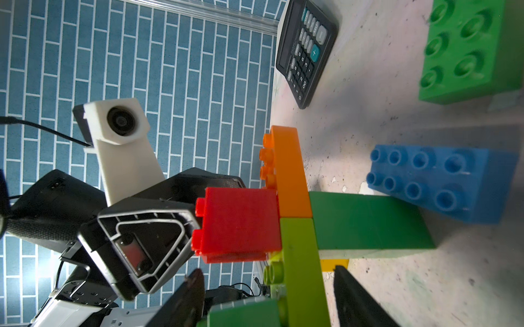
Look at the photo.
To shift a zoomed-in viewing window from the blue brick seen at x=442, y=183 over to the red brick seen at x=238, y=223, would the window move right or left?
Left.
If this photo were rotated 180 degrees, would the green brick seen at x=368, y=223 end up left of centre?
Yes.
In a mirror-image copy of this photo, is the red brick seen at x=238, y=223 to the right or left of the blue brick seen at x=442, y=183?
Right.
